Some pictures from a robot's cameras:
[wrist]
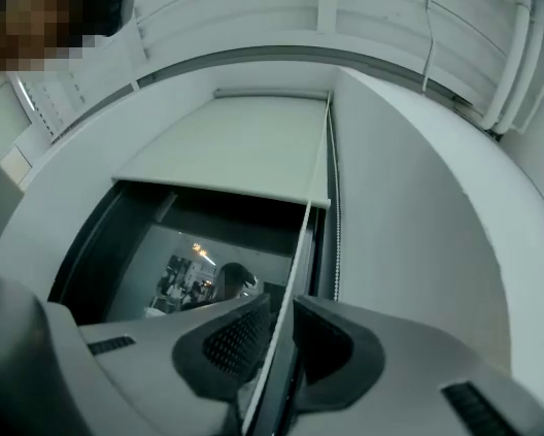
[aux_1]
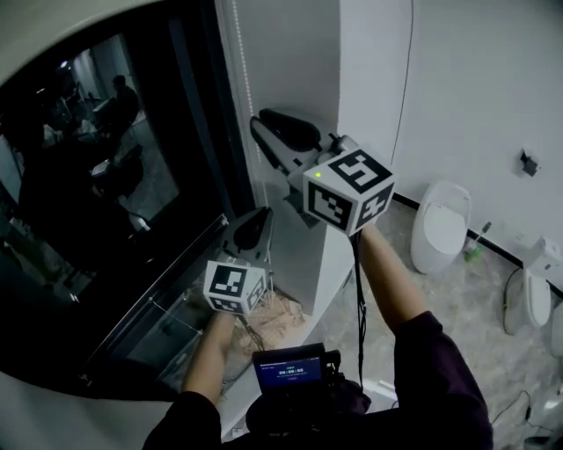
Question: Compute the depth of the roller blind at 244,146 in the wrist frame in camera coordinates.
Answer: ~17.5 in.

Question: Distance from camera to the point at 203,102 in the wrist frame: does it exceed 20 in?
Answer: Yes.

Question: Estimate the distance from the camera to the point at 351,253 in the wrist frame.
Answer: ~8.8 in.

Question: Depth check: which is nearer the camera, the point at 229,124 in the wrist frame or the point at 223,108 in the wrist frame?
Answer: The point at 229,124 in the wrist frame.

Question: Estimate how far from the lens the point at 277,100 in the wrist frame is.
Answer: ~29.1 in.

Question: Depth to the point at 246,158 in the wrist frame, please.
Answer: ~16.2 in.

